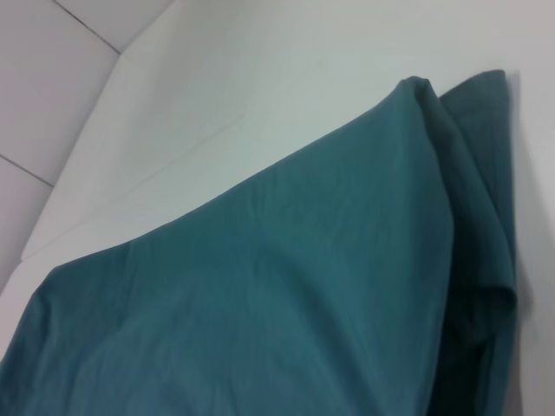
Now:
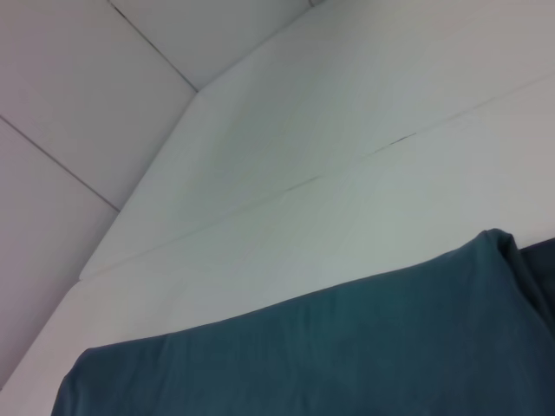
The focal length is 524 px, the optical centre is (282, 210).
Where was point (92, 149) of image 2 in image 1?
[15, 125]
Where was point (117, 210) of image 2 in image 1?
[51, 185]
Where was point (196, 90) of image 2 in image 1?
[119, 52]
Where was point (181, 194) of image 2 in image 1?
[114, 159]
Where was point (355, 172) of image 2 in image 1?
[278, 107]
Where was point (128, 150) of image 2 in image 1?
[55, 122]
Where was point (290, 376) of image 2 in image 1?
[226, 306]
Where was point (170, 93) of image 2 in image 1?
[91, 58]
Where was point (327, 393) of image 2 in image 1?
[260, 313]
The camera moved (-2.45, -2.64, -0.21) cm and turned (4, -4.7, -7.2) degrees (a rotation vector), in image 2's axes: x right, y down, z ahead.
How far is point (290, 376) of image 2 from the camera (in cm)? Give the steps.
Same point in image 1: (226, 306)
Lens distortion: small
Without the rotation = (226, 306) rotated by (-4, 4.7, 7.2) degrees = (255, 338)
Parallax in y = 338 - 376 = -38 px
Pixels from centre = 338 - 210 = 128 px
Depth = (focal length * move down - pixels from centre * move ahead) / parallax = (524 * (-2.64) - 128 * (-0.21)) / (-38) = (-1383.36 - (-26.88)) / (-38) = -1356.48 / (-38) = 35.7 cm
